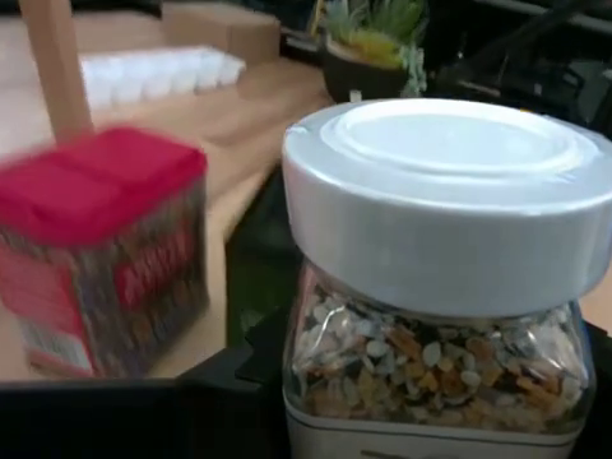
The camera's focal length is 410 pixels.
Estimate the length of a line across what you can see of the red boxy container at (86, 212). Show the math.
Physical span ≈ 8.9 cm
Edge pixels: (70, 144), (146, 369)
Apparent span = √((146 - 70)² + (369 - 144)²) = 237 px
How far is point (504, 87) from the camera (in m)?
0.60
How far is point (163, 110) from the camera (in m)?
0.38
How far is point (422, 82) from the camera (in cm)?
47.3
